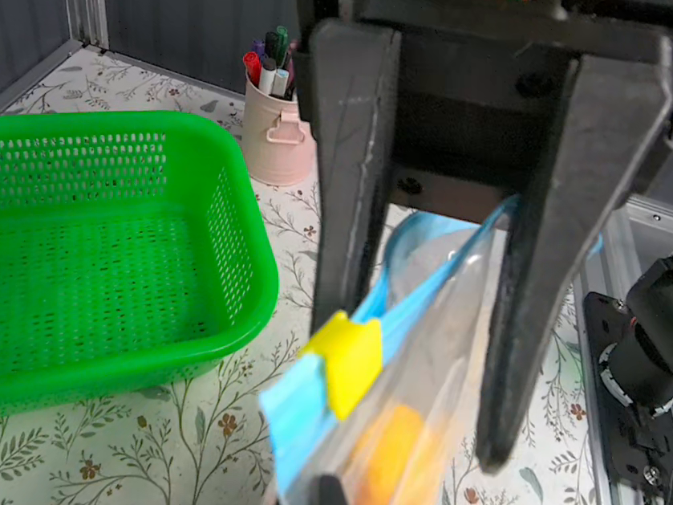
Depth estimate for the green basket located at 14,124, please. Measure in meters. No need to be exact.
around 0.47 m

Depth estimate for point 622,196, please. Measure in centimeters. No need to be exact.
around 11 cm

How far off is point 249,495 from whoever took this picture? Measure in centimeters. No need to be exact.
around 43 cm

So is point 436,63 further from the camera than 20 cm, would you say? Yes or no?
no

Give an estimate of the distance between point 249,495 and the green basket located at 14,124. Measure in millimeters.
around 363 mm

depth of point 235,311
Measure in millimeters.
around 487 mm

